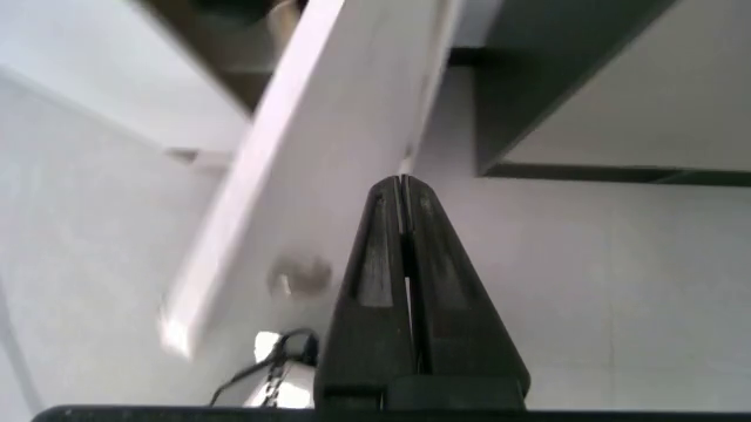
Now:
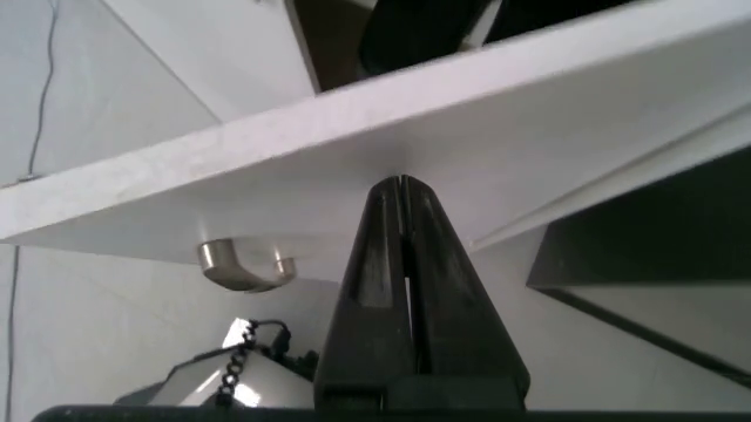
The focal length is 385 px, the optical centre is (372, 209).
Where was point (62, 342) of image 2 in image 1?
[86, 399]
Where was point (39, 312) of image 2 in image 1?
[52, 382]
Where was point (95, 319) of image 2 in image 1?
[107, 367]
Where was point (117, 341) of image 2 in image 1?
[137, 377]
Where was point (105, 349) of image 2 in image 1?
[128, 389]
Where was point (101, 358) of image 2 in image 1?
[128, 397]
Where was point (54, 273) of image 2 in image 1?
[50, 342]
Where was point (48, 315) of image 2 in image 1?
[62, 381]
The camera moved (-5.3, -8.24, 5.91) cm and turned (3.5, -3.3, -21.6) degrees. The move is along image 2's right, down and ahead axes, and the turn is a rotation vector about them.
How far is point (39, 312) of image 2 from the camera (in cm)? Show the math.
Same point in image 1: (52, 382)
Lens distortion: small
Without the rotation = (52, 382) rotated by (-3.5, 3.3, 21.6) degrees = (39, 277)
Shift in y = 277 − 312 = -35 px
Pixels from centre = 277 − 209 = 68 px
Depth = (focal length × move down − pixels from centre × move ahead) / shift = (385 × (-8.24) − 68 × 5.91) / (-35) = (-3172.4 − 401.88) / (-35) = -3574.28 / (-35) = 102.1 cm
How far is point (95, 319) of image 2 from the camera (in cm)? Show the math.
Same point in image 1: (107, 367)
Lens distortion: small
Without the rotation = (107, 367) rotated by (-3.5, 3.3, 21.6) degrees = (91, 284)
Shift in y = 284 − 319 = -35 px
Pixels from centre = 284 − 209 = 75 px
Depth = (focal length × move down − pixels from centre × move ahead) / shift = (385 × (-8.24) − 75 × 5.91) / (-35) = (-3172.4 − 443.25) / (-35) = -3615.65 / (-35) = 103.3 cm
